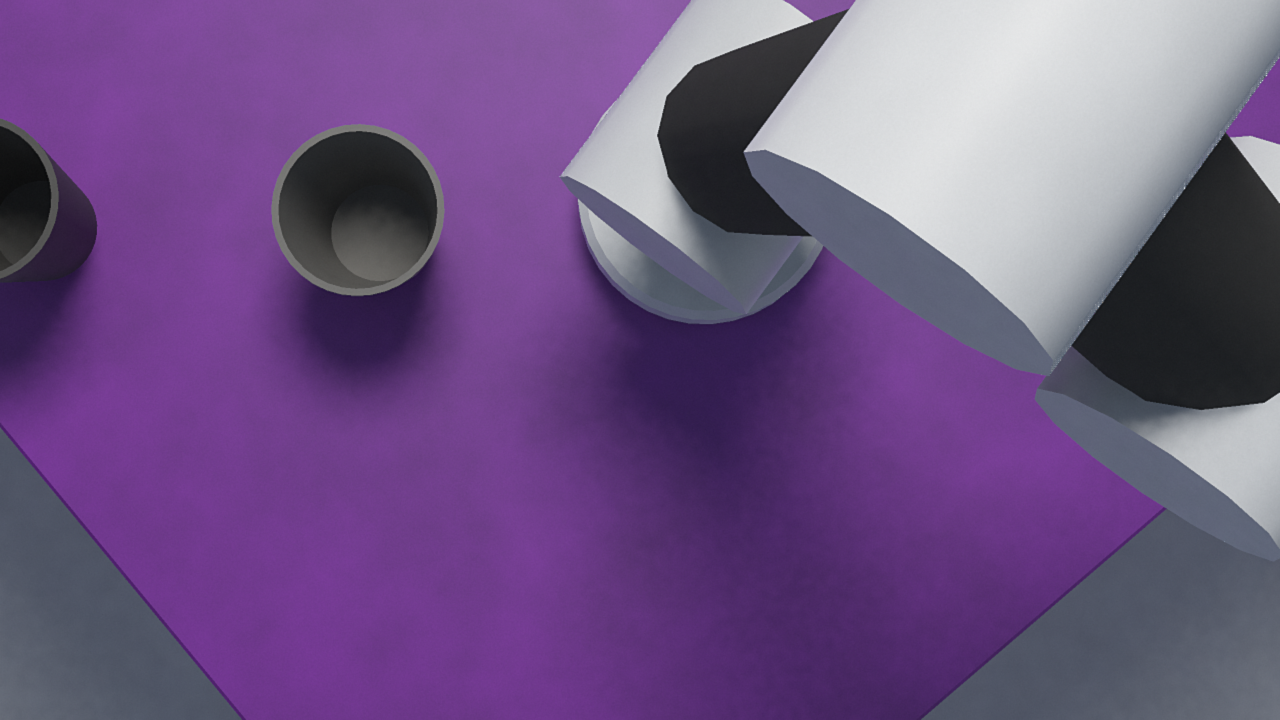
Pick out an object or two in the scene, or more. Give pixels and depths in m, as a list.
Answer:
- cup [358,210]: 0.907 m

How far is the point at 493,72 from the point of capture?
916mm

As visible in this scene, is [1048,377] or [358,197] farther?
[358,197]

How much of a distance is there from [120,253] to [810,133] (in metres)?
0.55

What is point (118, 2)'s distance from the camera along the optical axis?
913 millimetres

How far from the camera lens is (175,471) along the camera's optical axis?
2.959ft

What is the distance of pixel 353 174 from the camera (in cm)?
88.3

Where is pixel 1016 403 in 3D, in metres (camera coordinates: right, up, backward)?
(0.182, -0.021, -0.914)

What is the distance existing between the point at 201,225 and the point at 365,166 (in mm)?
93

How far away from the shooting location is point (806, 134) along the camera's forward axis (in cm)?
43.5

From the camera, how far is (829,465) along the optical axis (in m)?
0.91

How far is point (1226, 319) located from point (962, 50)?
0.451 feet

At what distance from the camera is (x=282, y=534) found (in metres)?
0.90

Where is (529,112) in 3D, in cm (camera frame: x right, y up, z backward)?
(-5.4, 12.0, -91.5)

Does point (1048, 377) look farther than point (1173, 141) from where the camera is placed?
Yes

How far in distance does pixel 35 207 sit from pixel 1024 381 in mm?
482

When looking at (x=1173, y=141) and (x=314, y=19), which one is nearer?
(x=1173, y=141)

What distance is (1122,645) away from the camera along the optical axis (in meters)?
1.81
